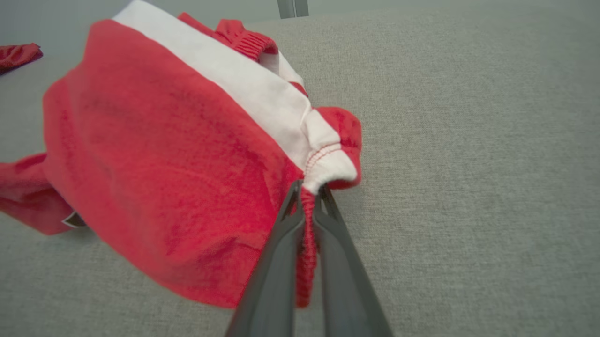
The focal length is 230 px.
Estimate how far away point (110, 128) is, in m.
0.102
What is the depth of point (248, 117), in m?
0.107
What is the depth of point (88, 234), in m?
0.146
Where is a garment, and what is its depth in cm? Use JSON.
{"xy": [186, 130], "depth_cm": 10.5}
